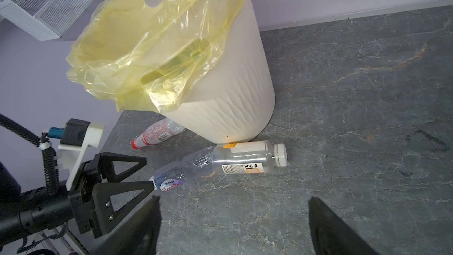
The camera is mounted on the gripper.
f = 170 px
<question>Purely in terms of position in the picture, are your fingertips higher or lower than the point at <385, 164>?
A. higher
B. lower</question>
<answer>B</answer>
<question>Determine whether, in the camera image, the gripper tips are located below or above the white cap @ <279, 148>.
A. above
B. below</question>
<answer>B</answer>
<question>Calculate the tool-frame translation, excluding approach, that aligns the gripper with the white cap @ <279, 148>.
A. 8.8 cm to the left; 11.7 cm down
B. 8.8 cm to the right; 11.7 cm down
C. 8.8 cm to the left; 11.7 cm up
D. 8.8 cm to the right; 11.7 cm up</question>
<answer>B</answer>
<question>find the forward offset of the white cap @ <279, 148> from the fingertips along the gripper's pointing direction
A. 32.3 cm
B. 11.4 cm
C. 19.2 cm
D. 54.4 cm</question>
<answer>C</answer>
